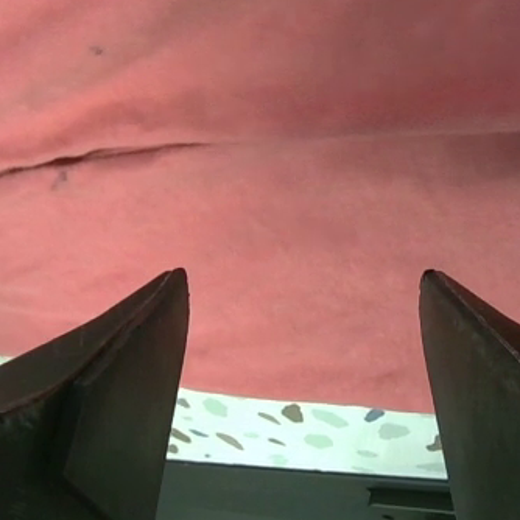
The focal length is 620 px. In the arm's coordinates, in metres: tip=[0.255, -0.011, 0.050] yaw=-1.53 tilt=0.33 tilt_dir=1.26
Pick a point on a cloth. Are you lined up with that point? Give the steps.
Cloth: pixel (312, 67)
Spot straight below the gripper: (349, 173)
Gap right in the picture ≈ -0.011 m
Gap up in the picture ≈ 0.033 m
Picture right, in the arm's axes = (cos(yaw), sin(yaw)) = (cos(-1.53), sin(-1.53)) = (0.041, -0.999)
Picture up, in the arm's axes = (-sin(yaw), cos(yaw)) = (0.999, 0.041)
Move = gap right · picture right + gap up · picture up = -0.011 · (0.041, -0.999) + 0.033 · (0.999, 0.041) = (0.033, 0.012) m
Goal = tip + move = (0.255, -0.011) + (0.033, 0.012) = (0.288, 0.001) m
Length of the move = √(0.033² + 0.012²) = 0.035 m
Lined up (within 0.02 m)? 0.035 ≥ 0.02, so no
